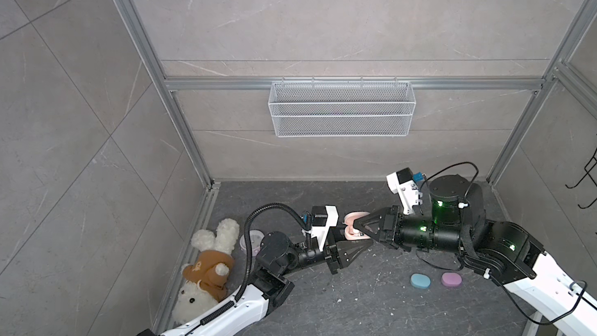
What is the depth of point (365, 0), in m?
0.78
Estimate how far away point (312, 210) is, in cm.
57.7
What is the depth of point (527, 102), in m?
1.01
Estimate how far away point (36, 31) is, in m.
0.56
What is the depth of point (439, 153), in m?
1.16
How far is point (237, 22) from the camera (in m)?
0.81
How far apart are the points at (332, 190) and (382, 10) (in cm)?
62.8
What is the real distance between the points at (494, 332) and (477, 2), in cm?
90.0
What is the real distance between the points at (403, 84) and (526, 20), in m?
0.35
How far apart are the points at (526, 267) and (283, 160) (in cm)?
96.0
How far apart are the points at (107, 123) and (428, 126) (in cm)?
95.5
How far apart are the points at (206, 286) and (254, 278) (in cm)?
33.0
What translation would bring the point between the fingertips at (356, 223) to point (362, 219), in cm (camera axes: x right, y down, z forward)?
1.1, -0.9, -1.7
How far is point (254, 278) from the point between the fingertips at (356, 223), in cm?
23.0
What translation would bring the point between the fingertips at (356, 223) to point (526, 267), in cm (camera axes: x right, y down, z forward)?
21.7, 4.8, -18.1
